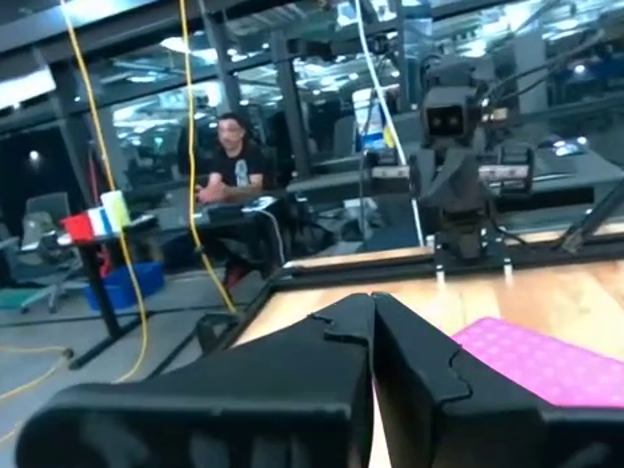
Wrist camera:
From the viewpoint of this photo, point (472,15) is 334 cm away.
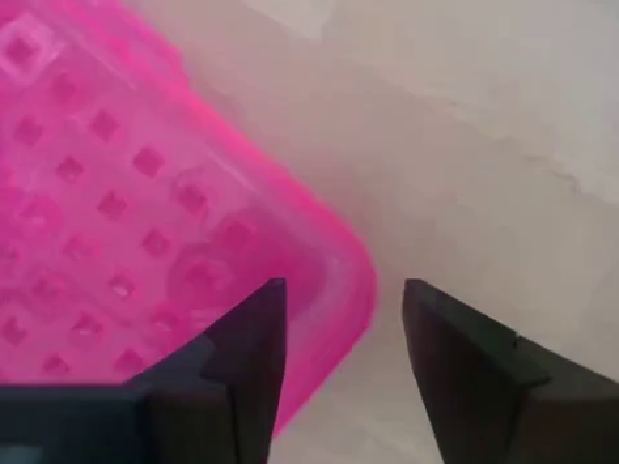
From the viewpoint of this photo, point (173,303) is 13 cm away.
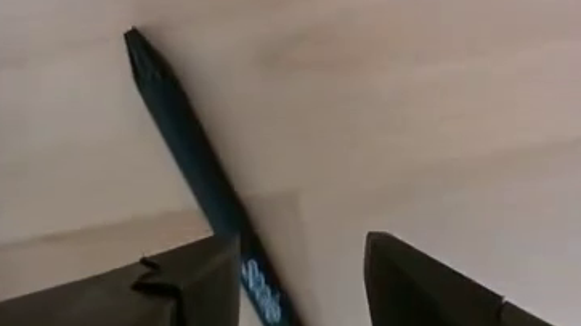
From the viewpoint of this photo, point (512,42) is 13 cm away.
